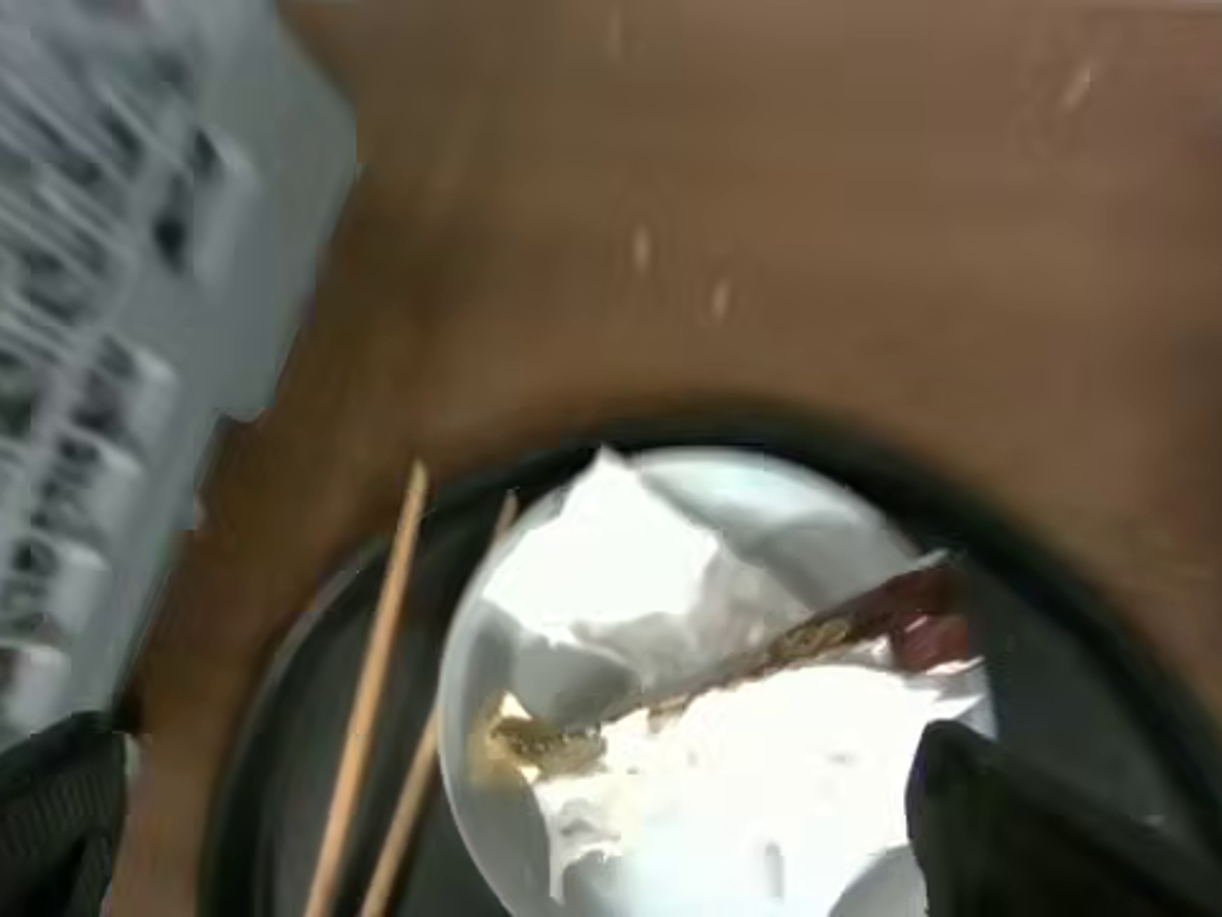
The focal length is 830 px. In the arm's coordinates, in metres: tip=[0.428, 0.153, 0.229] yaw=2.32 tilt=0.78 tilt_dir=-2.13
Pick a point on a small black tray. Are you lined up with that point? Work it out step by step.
Small black tray: at (1106, 722)
Going straight down, the gripper lands at: (665, 736)
Offset right in the picture ≈ 0.144 m
Offset up in the picture ≈ 0.005 m
Picture right, in the arm's axes = (cos(yaw), sin(yaw)) = (cos(2.32), sin(2.32)) = (-0.681, 0.732)
Picture up, in the arm's axes = (-sin(yaw), cos(yaw)) = (-0.732, -0.681)
Move = offset right × picture right + offset up × picture up = 0.144 × (-0.681, 0.732) + 0.005 × (-0.732, -0.681) = (-0.102, 0.102) m
Target = tip + move = (0.428, 0.153) + (-0.102, 0.102) = (0.326, 0.255) m
Distance to move = √((-0.102)² + 0.102²) = 0.144 m
Lined up (within 0.02 m)? 0.144 ≥ 0.02, so no
